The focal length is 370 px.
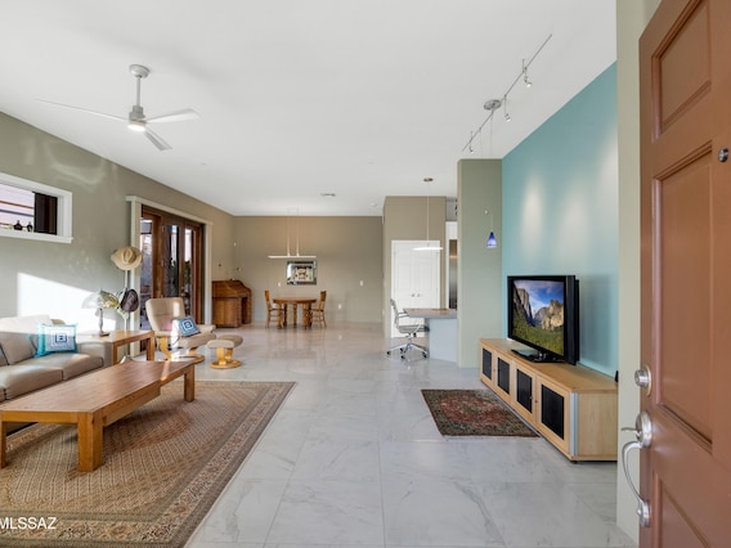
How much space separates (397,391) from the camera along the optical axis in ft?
13.3

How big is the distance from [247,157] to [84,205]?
2176mm

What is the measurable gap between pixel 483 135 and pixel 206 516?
14.0 ft

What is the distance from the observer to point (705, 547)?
2.44 feet

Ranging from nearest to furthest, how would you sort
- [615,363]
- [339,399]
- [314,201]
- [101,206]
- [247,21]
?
[247,21] → [615,363] → [339,399] → [101,206] → [314,201]

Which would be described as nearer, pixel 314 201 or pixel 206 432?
pixel 206 432

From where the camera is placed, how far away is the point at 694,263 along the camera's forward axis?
0.81 m

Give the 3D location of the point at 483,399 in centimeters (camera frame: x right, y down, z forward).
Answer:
(120, 128, 380)

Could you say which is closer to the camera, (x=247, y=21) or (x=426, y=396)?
(x=247, y=21)

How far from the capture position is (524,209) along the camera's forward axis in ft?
14.4

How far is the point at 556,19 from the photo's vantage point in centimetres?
235

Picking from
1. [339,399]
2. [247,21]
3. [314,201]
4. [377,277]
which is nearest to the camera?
[247,21]

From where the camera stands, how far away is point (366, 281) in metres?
9.94

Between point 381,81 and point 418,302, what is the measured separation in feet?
17.2

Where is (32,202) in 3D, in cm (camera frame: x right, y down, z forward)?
(-382, -82, 416)

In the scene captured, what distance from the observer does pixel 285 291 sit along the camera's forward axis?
10.0 metres

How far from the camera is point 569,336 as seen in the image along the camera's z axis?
2993 mm

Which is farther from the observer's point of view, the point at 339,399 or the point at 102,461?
the point at 339,399

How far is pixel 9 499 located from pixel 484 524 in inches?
103

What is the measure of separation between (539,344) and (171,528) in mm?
3055

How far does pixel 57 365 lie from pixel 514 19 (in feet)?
15.1

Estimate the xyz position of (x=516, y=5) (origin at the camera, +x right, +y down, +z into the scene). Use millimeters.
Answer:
(899, -1598, 2225)

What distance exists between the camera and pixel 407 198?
7512 mm
